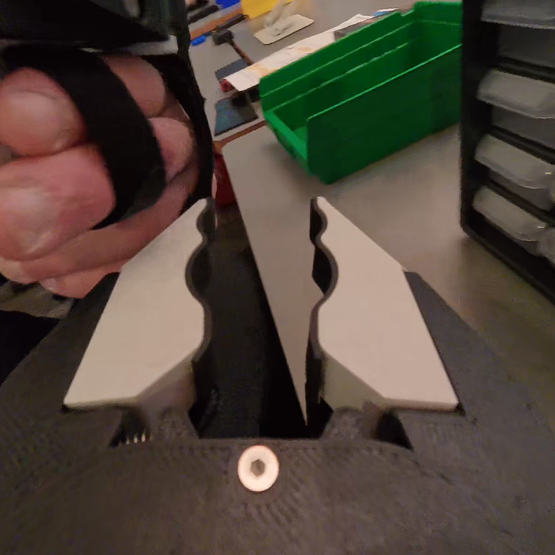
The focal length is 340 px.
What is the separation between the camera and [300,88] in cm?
51.7

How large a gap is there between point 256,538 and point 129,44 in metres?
0.113

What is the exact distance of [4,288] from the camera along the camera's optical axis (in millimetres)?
1903

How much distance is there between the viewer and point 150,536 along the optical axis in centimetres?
4.7

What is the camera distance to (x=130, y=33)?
8.2 cm

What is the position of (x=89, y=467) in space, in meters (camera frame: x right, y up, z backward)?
(-0.027, -0.027, -0.052)

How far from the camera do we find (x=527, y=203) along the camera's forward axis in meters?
0.241

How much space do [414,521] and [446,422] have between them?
0.020 m

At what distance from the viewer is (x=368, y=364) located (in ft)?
0.238

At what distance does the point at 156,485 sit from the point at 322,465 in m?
0.024

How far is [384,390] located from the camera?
0.225 ft

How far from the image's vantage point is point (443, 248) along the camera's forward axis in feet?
1.057

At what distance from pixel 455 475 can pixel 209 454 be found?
0.038m

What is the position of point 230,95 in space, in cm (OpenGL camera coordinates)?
(-12.0, 46.3, -79.2)

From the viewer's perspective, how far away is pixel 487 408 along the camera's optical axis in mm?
67

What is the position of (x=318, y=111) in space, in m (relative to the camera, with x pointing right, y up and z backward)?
(0.068, 0.285, -0.545)
